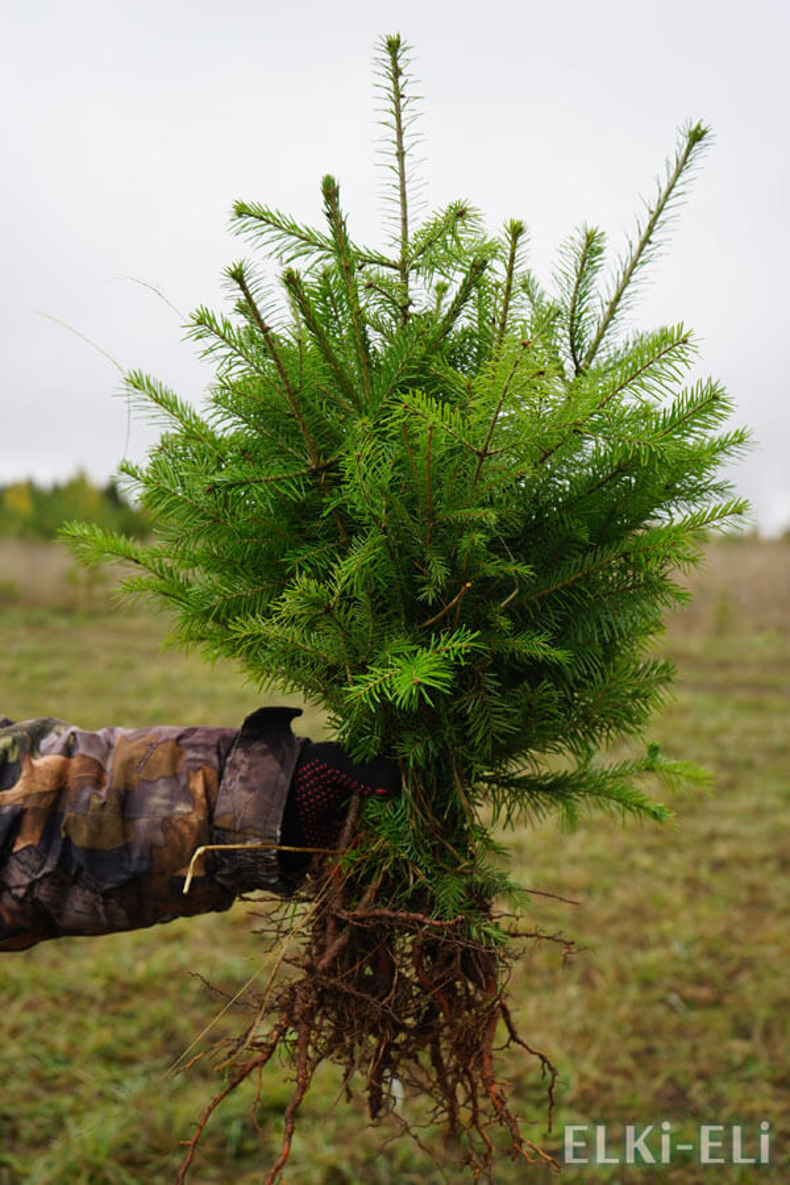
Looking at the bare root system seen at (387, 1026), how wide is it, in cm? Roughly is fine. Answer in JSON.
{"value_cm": 22}
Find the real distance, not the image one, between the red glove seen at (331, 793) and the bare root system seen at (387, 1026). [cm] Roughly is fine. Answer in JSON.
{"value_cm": 17}
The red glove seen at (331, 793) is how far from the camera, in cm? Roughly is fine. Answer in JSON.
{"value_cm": 74}
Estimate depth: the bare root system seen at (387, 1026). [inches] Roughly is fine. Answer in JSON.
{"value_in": 27}
